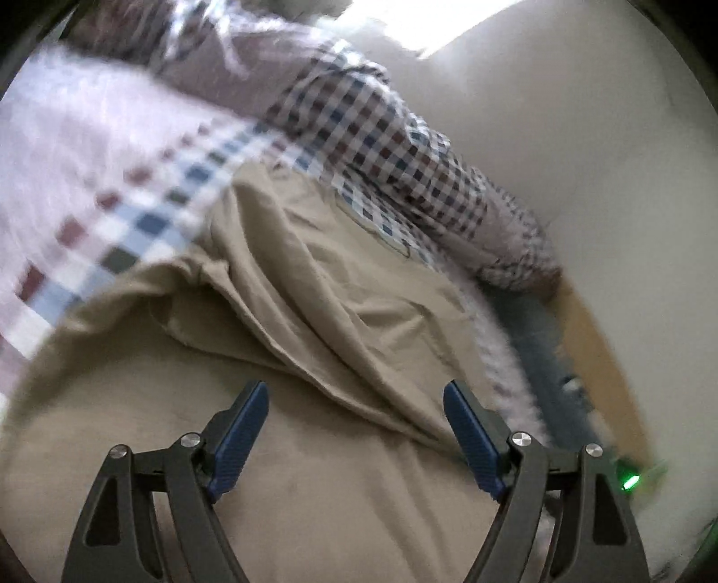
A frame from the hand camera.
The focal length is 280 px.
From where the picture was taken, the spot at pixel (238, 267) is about 16.0 cm away.
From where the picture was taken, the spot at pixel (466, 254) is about 80.6 cm away.
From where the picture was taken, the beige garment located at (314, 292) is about 19.0 cm away.
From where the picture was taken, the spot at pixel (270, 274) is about 19.1 cm away.
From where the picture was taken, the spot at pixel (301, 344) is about 18.6 cm away.
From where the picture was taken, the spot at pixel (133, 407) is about 8.9 cm away.
